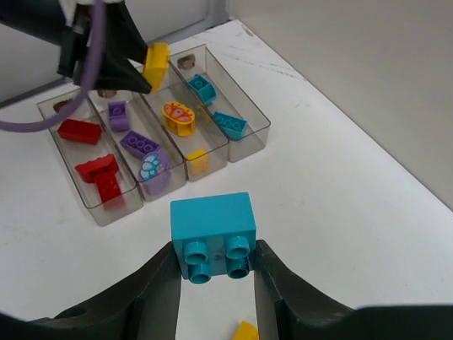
Straight-line distance, the yellow brick at (x=246, y=337) to the red lego at (x=78, y=131)? I need it in cm. Answer in JSON.
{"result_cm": 43}
Determine whether the teal brick at (x=213, y=228) is narrower than 2 cm. Answer in JSON.
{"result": false}
Need the closer of the red lego at (x=78, y=131) and the yellow brick at (x=246, y=337) to the camera. Answer in JSON.
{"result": "yellow brick"}
